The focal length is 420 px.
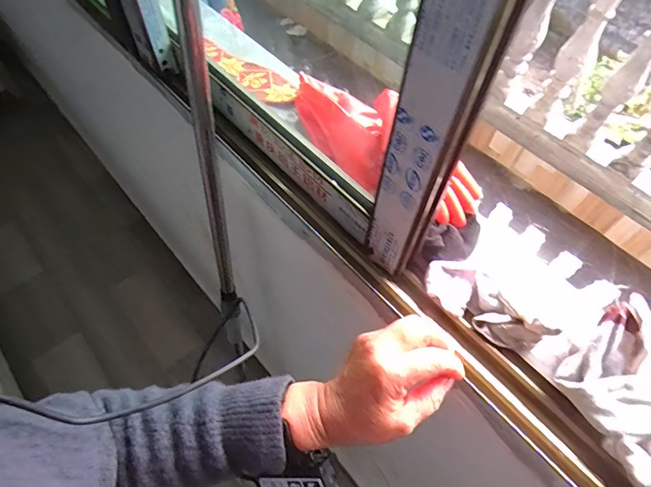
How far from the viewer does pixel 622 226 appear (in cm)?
165.3

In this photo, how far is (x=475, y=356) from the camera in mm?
451

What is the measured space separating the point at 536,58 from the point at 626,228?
2.518ft

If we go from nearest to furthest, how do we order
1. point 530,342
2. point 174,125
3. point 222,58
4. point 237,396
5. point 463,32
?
point 463,32 → point 237,396 → point 530,342 → point 222,58 → point 174,125

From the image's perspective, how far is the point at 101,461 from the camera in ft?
1.007

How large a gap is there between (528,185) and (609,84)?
1.571 ft

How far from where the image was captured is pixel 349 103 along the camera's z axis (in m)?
0.622

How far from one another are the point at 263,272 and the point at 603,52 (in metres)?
1.510

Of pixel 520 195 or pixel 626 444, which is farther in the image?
pixel 520 195

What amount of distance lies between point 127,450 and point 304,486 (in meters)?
0.145

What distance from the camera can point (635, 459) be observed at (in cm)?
35.1

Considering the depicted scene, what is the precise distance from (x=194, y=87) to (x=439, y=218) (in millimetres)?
299

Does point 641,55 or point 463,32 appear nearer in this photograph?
point 463,32

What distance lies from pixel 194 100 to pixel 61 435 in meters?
0.334

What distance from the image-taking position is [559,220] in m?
1.770

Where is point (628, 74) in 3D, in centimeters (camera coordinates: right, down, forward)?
(104.9, -58.6, 146.0)

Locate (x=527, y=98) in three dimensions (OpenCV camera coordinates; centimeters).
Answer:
(84.4, -60.6, 175.8)

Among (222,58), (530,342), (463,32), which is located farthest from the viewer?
(222,58)

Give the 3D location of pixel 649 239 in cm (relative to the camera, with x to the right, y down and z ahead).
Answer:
(122.6, -1.4, 159.6)

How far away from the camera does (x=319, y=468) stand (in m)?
0.347

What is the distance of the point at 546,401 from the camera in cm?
41.7

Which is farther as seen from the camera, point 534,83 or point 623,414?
point 534,83

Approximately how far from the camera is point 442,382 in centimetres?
34.1
